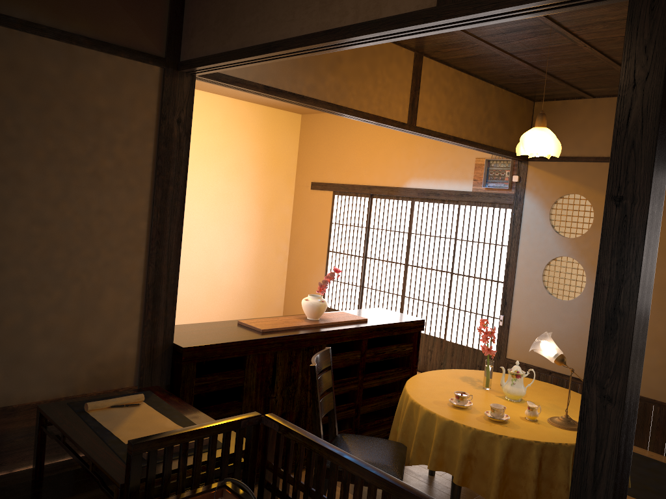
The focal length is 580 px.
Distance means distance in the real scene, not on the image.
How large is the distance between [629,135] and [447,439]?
88.6 inches

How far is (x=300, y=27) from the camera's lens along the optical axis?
2.36 metres

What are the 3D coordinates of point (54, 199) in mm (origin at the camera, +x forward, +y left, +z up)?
(2693, 1299, 158)

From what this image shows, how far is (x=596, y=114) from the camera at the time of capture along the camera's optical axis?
531 centimetres

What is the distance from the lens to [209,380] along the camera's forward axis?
3279 millimetres

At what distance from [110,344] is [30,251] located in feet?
2.07

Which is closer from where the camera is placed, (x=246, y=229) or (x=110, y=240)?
(x=110, y=240)

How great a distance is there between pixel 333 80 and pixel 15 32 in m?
1.92

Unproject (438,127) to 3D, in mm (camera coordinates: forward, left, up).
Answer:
(4693, -860, 862)

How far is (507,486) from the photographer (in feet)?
9.95

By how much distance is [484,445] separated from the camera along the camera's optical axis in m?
3.07

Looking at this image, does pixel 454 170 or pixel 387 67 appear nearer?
pixel 387 67

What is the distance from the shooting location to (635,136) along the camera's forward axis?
1.42 meters

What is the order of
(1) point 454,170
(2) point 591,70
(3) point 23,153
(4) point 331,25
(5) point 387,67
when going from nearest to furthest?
(4) point 331,25, (3) point 23,153, (5) point 387,67, (2) point 591,70, (1) point 454,170

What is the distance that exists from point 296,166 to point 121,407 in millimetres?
5894

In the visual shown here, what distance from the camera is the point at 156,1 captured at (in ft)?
9.64

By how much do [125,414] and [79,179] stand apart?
1125mm

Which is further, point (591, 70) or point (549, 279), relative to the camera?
point (549, 279)

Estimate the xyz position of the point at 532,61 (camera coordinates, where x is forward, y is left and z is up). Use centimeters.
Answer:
(436, -151, 130)

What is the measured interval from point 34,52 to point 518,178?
4551mm

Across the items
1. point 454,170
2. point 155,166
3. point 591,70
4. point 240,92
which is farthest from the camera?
point 240,92

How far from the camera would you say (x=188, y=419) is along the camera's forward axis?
2.63 metres

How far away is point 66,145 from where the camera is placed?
106 inches
